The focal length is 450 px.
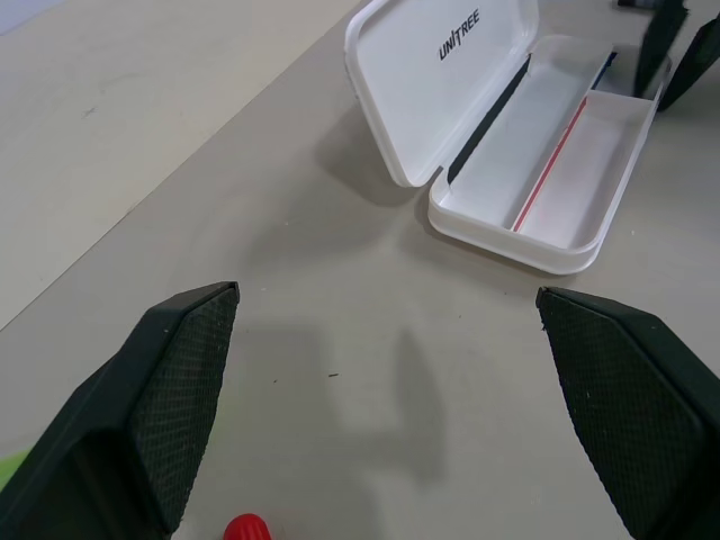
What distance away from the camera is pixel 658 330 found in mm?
73

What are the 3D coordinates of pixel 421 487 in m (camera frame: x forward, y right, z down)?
(0.182, 0.025, 0.089)

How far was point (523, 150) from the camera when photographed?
0.28 meters

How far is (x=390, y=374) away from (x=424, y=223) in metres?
0.09

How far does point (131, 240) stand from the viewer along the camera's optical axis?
0.970 ft

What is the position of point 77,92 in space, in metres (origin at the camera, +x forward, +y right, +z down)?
(0.417, -0.269, -0.171)

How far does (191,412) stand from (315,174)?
0.24m

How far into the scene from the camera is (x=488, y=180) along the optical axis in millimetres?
265

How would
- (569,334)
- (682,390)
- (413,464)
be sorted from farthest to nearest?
1. (413,464)
2. (569,334)
3. (682,390)

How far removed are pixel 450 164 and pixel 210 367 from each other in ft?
0.67

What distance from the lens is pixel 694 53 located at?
0.813 ft

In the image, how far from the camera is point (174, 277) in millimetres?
268

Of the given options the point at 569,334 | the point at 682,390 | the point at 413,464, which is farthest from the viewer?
the point at 413,464

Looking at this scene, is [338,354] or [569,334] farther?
[338,354]

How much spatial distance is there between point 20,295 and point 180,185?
12.6cm

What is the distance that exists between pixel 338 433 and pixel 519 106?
23.6 centimetres

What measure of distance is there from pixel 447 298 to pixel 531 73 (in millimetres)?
188

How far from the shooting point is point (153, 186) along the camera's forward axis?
0.33 m

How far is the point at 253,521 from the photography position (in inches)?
6.75

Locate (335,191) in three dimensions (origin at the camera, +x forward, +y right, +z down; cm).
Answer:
(28.7, -1.6, -5.2)

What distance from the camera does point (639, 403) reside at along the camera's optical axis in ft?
0.22

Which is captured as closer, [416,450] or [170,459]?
[170,459]
